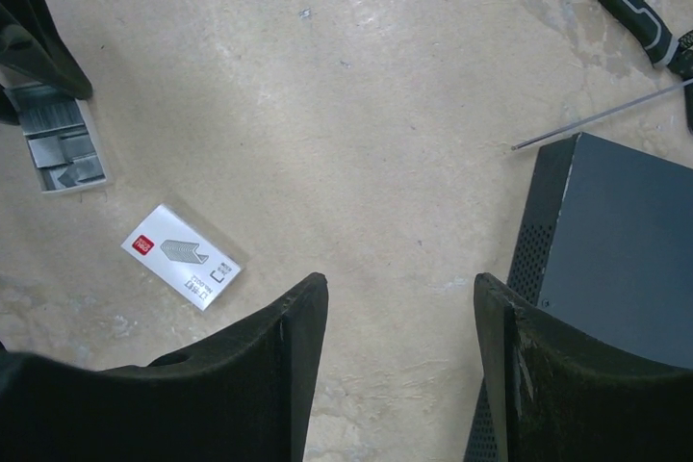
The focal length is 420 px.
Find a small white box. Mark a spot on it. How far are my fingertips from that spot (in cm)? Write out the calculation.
Where the fingertips would meet: at (400, 280), depth ~ 15.0 cm
Small white box: at (166, 244), depth ~ 22.0 cm
Ahead = object depth - fingertip depth = 22.0 - 15.0 = 7.0 cm
Right of the fingertips ~ -12.4 cm
Down from the fingertips ~ -1.1 cm
Distance = sqrt(ahead**2 + right**2 + down**2) = sqrt(7.0**2 + (-12.4)**2 + (-1.1)**2) = 14.3 cm
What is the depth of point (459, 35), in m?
0.26
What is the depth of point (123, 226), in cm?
23.0
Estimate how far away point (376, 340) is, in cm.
26.1
